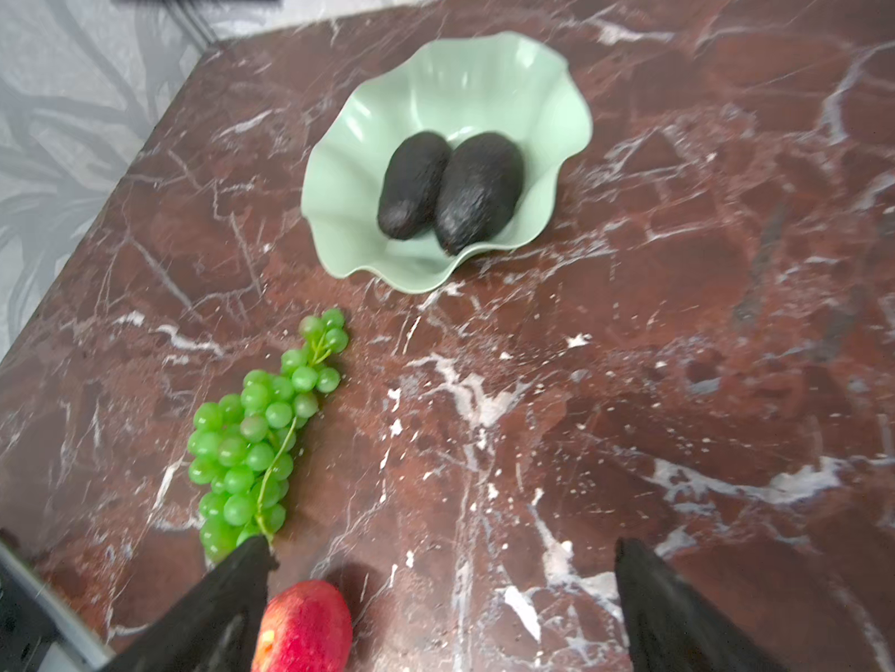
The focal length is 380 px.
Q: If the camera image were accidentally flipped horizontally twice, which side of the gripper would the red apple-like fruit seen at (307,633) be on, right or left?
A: left
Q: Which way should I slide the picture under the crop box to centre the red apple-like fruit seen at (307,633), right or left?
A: right
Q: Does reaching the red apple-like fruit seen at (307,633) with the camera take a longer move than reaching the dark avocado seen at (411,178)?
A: no
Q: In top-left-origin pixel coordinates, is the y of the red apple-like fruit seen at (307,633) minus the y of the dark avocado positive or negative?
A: positive
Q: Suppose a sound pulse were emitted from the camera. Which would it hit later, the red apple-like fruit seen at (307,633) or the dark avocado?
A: the dark avocado
